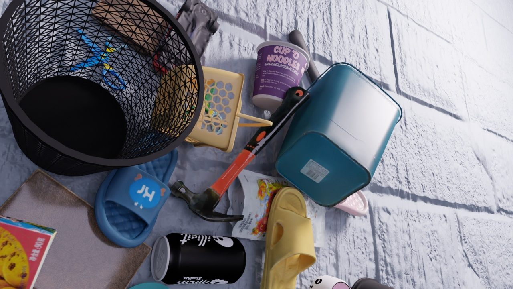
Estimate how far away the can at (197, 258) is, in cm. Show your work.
Edges: (151, 258), (245, 258)
Actual span ≈ 16.1 cm
Span in the image = 245 − 151 = 94 px
Focal length ≈ 370 px
Distance from the camera = focal length × actual span ÷ span in the image = 370 × 16.1 ÷ 94 = 63.4 cm
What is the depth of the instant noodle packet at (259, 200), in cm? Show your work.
Edges: (227, 211), (325, 210)
Actual span ≈ 20.8 cm
Span in the image = √((325 − 227)² + (211 − 210)²) = 98 px
Distance from the camera = focal length × actual span ÷ span in the image = 370 × 20.8 ÷ 98 = 78.5 cm
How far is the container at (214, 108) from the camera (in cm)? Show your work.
Edges: (152, 122), (271, 122)
Actual span ≈ 20.4 cm
Span in the image = 271 − 152 = 119 px
Distance from the camera = focal length × actual span ÷ span in the image = 370 × 20.4 ÷ 119 = 63.4 cm
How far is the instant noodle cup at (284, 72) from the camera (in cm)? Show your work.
Edges: (273, 40), (273, 112)
Actual span ≈ 15.8 cm
Span in the image = 112 − 40 = 72 px
Distance from the camera = focal length × actual span ÷ span in the image = 370 × 15.8 ÷ 72 = 81.2 cm
